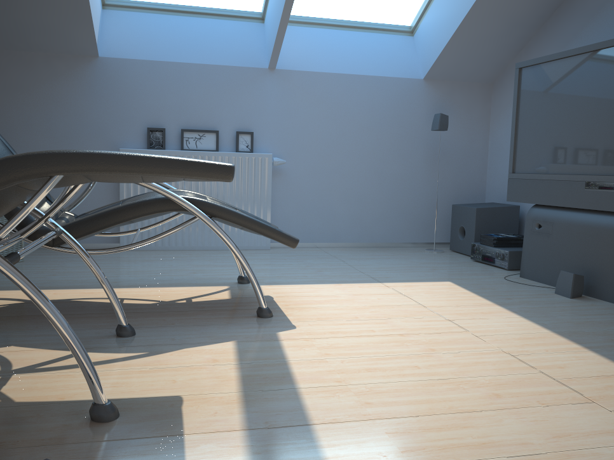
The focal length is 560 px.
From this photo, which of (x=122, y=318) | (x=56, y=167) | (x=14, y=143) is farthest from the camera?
(x=14, y=143)

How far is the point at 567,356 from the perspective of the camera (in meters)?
2.16

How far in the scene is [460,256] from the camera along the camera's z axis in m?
4.67

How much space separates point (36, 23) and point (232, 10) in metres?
1.59

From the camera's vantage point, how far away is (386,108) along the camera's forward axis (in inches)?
194

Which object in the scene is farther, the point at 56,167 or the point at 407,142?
the point at 407,142

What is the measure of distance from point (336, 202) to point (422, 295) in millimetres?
1923

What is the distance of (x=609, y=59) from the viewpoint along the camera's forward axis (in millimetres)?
3159

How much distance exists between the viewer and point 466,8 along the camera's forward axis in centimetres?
425

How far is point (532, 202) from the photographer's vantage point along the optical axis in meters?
3.73

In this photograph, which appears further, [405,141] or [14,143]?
[405,141]

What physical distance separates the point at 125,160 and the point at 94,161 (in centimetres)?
8

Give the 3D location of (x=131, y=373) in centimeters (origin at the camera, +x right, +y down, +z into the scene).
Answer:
(-57, 47, 184)

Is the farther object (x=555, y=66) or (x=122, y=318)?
(x=555, y=66)

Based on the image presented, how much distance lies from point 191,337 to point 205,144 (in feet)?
8.55

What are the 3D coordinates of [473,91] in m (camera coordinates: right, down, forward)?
(1.51, -1.26, 5.11)

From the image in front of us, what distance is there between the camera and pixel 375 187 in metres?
4.99

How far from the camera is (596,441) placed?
147 centimetres

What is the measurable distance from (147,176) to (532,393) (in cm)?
136

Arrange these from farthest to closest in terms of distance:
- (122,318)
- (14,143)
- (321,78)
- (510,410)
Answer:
(321,78) → (14,143) → (122,318) → (510,410)

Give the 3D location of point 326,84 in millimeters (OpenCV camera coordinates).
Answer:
(165, -1244, 4787)

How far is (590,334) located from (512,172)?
1.71 metres

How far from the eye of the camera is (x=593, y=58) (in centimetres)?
326
